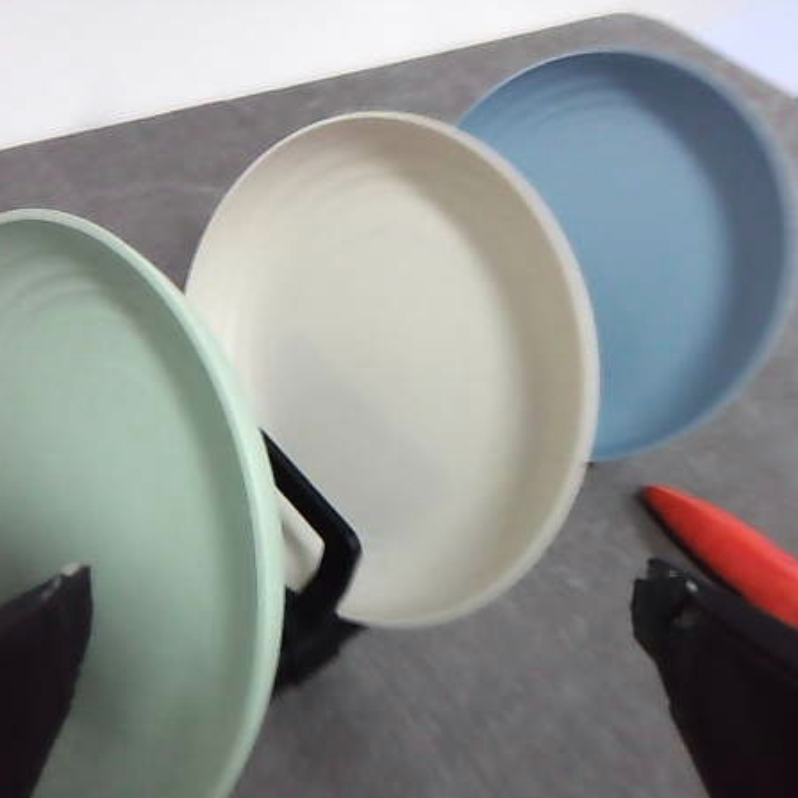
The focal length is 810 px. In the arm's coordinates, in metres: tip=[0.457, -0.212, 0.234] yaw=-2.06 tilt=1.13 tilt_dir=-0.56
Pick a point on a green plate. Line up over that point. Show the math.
Green plate: at (66, 420)
Where the gripper would land: below the image
Error right in the image ≈ -0.088 m
Error up in the image ≈ 0.115 m
Image right, in the arm's axes = (cos(yaw), sin(yaw)) = (cos(-2.06), sin(-2.06)) = (-0.470, -0.883)
Image up, in the arm's axes = (-sin(yaw), cos(yaw)) = (0.883, -0.470)
Move = error right · image right + error up · image up = -0.088 · (-0.470, -0.883) + 0.115 · (0.883, -0.470) = (0.143, 0.024) m
Target = tip + move = (0.457, -0.212) + (0.143, 0.024) = (0.600, -0.188) m
Distance to move = √(0.143² + 0.024²) = 0.145 m
Lined up before the move (within 0.02 m)? 0.145 ≥ 0.02, so no
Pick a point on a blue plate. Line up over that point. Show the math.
Blue plate: at (663, 179)
Where the gripper would land: below the image
Error right in the image ≈ 0.155 m
Error up in the image ≈ 0.289 m
Image right, in the arm's axes = (cos(yaw), sin(yaw)) = (cos(-2.06), sin(-2.06)) = (-0.470, -0.883)
Image up, in the arm's axes = (-sin(yaw), cos(yaw)) = (0.883, -0.470)
Move = error right · image right + error up · image up = 0.155 · (-0.470, -0.883) + 0.289 · (0.883, -0.470) = (0.182, -0.273) m
Target = tip + move = (0.457, -0.212) + (0.182, -0.273) = (0.639, -0.485) m
Distance to move = √(0.182² + (-0.273)²) = 0.328 m
Lined up before the move (within 0.02 m)? 0.328 ≥ 0.02, so no
